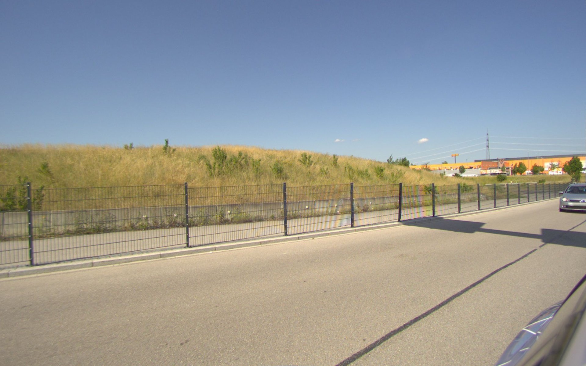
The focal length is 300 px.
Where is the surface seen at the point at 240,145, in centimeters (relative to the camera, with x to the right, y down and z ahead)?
(-467, -314, 2949)

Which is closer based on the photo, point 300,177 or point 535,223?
point 535,223

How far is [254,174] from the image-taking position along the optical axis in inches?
810

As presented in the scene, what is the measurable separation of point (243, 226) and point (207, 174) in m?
8.52

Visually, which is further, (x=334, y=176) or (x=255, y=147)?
(x=255, y=147)

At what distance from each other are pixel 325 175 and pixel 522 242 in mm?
17580

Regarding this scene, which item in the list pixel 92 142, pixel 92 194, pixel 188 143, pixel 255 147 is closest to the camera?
pixel 92 194

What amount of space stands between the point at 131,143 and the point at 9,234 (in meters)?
14.4

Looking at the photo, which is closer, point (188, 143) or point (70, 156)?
point (70, 156)

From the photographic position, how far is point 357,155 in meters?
43.1

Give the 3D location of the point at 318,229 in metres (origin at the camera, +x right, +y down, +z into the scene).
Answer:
(0.92, 1.49, 9.44)

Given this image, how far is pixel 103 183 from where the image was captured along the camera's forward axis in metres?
14.2

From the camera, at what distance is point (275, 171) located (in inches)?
858

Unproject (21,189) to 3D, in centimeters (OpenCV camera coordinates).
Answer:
(-1136, 43, 1287)

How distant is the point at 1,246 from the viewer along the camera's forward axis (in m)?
7.21

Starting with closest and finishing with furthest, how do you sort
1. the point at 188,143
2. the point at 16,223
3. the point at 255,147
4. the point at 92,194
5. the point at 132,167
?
1. the point at 16,223
2. the point at 92,194
3. the point at 132,167
4. the point at 188,143
5. the point at 255,147

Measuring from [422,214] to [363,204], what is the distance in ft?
11.7

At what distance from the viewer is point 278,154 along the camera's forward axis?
29272 mm

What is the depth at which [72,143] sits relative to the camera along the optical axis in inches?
776

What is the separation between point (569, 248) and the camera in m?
6.89

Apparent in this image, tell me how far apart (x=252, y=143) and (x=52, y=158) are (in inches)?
778

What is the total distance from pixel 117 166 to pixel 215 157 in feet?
21.6

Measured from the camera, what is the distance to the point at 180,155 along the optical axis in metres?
22.1
